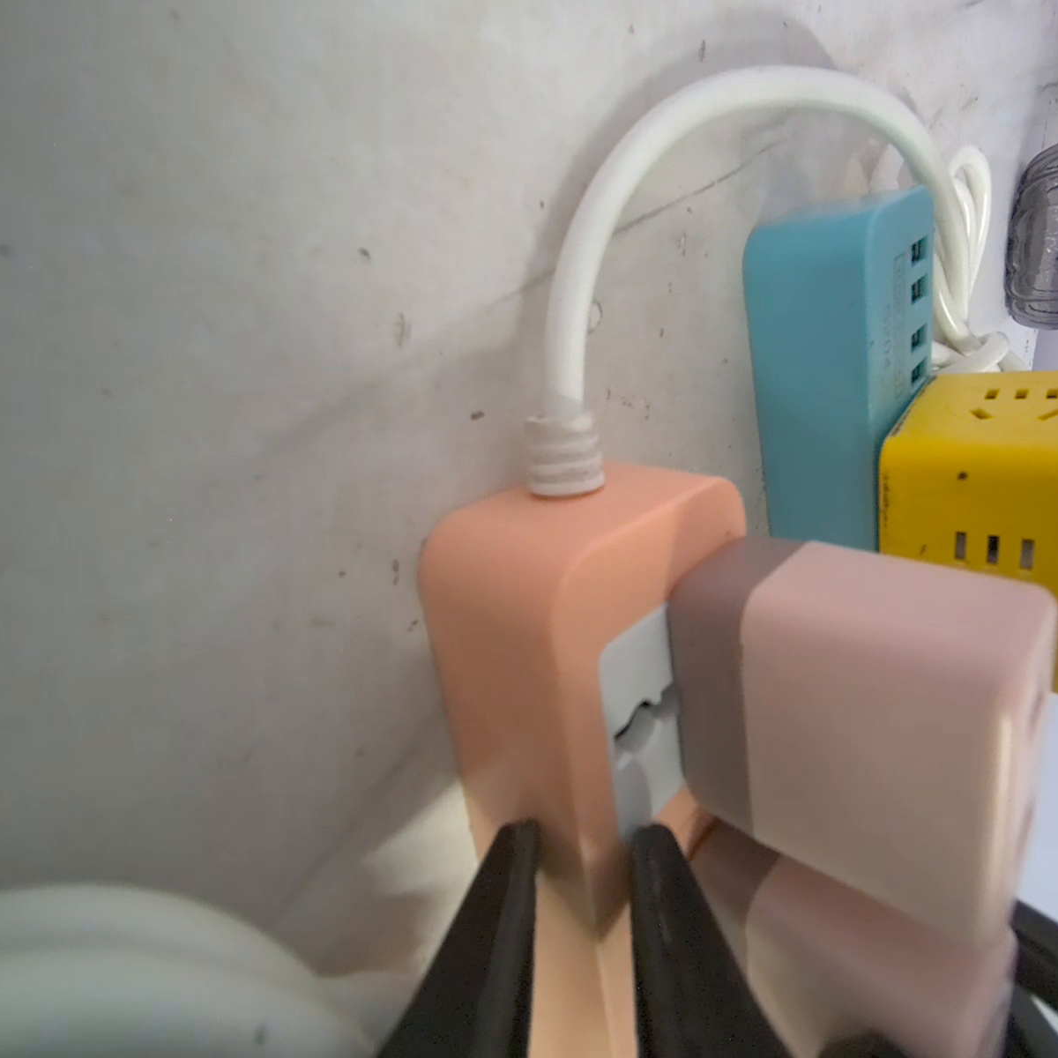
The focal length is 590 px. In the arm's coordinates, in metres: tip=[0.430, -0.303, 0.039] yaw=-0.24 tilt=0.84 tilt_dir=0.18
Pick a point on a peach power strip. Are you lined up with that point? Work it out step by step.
Peach power strip: at (517, 622)
Spot straight below the gripper: (592, 856)
Gap right in the image ~ -0.013 m
Gap up in the image ~ 0.040 m
Image right, in the arm's axes = (cos(yaw), sin(yaw)) = (cos(-0.24), sin(-0.24)) = (0.971, -0.238)
Image up, in the arm's axes = (-sin(yaw), cos(yaw)) = (0.238, 0.971)
Move = gap right * image right + gap up * image up = -0.013 * (0.971, -0.238) + 0.040 * (0.238, 0.971) = (-0.003, 0.042) m
Goal = tip + move = (0.430, -0.303) + (-0.003, 0.042) = (0.427, -0.261) m
Length of the move = sqrt((-0.003)**2 + 0.042**2) = 0.042 m
Lined up (within 0.02 m)? 0.042 >= 0.02, so no
